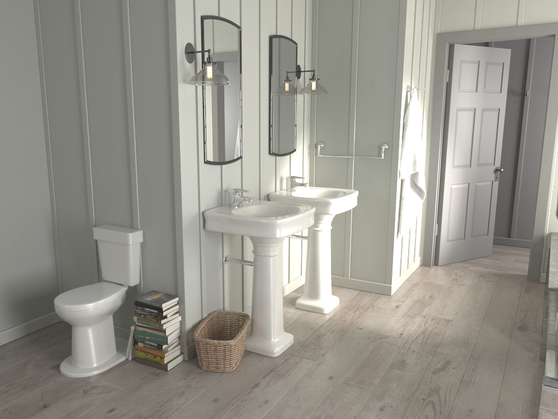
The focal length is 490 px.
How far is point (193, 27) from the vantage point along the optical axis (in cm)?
277

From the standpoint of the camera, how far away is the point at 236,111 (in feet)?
10.5

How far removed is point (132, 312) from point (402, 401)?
1.72 m

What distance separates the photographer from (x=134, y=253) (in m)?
2.94

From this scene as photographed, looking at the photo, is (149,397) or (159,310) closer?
(149,397)

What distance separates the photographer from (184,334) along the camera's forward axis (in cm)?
295

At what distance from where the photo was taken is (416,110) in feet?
13.2

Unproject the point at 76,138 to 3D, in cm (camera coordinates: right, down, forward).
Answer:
(-132, -46, 314)

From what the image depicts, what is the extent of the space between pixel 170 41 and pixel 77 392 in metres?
1.97

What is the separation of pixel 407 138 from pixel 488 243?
2.06 m

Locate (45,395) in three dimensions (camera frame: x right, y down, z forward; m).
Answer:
(-1.25, 0.99, 2.55)

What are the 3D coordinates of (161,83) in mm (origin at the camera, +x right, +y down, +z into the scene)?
(-656, -704, 2744)

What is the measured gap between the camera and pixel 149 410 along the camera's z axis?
2.45 meters

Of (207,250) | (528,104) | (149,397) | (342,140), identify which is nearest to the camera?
(149,397)

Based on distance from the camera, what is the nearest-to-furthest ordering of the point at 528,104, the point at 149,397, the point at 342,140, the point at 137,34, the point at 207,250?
the point at 149,397 < the point at 137,34 < the point at 207,250 < the point at 342,140 < the point at 528,104

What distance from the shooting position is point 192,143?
2851 millimetres

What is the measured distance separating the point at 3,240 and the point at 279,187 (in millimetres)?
1983

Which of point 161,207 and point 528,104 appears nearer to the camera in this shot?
point 161,207

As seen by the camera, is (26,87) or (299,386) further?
(26,87)

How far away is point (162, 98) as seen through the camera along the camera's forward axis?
9.05ft

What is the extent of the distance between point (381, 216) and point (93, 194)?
2.26 meters

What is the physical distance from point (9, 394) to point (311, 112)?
3021mm

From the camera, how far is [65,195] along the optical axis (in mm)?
3281
